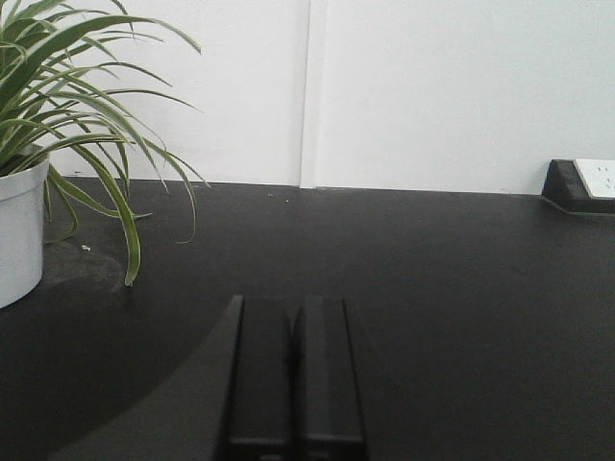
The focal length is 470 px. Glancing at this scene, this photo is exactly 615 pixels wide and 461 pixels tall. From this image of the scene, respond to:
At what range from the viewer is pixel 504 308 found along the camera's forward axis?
19.13 inches

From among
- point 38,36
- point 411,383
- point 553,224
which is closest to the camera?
point 411,383

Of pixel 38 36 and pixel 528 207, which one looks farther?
pixel 528 207

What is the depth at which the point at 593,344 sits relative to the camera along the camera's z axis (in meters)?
0.436

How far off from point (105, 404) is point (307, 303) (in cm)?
28.9

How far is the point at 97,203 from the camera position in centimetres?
63.2

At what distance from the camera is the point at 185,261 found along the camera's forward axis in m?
0.547

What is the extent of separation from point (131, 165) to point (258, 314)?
0.746 meters

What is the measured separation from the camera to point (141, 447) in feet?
0.208

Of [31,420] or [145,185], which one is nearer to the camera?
[31,420]

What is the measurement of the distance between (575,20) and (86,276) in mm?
826

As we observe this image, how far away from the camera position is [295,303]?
476mm

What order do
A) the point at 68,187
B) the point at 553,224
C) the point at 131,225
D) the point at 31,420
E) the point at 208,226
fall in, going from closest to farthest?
the point at 31,420 → the point at 131,225 → the point at 68,187 → the point at 208,226 → the point at 553,224

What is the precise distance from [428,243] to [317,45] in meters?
0.363

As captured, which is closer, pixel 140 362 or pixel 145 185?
pixel 140 362

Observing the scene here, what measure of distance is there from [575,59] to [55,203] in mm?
853

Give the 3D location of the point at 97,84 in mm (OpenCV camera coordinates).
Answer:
(-316, -198, 756)

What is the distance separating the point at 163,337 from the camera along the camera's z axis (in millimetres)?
412

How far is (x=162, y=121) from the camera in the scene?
0.782 meters

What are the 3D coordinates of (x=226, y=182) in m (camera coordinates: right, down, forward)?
(-0.123, -0.045, 0.822)

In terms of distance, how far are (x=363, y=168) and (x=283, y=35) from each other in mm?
261

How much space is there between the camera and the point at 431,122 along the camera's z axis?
82.1 cm

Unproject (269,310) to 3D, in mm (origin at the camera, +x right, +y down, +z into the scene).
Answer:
(-7, 24, 113)
